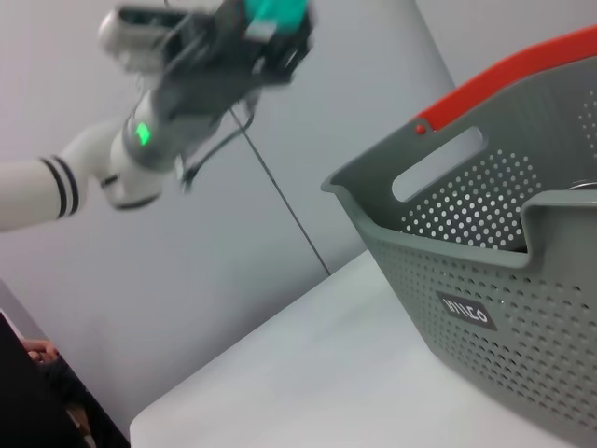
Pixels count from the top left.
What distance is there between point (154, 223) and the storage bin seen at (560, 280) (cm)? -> About 66.8 cm.
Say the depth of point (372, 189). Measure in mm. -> About 527 mm.
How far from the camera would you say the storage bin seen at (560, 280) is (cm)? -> About 26.0 cm.
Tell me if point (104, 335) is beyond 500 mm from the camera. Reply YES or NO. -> YES.
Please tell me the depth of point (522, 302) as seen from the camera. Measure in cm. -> About 29.7 cm.
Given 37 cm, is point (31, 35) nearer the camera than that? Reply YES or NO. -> NO.
